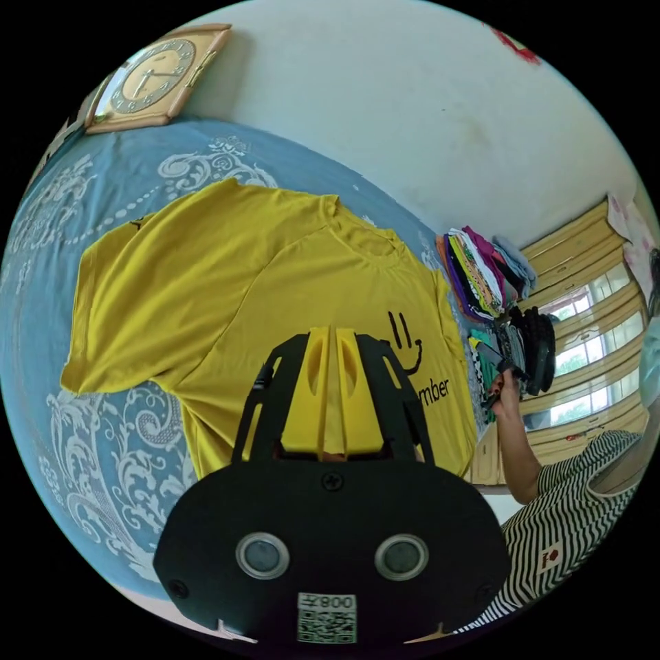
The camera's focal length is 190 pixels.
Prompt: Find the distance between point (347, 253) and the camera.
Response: Approximately 45.0 cm.

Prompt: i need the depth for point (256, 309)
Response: Approximately 27.6 cm.

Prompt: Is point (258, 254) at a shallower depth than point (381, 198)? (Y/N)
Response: Y.

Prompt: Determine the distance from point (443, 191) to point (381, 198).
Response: Approximately 43.1 cm.

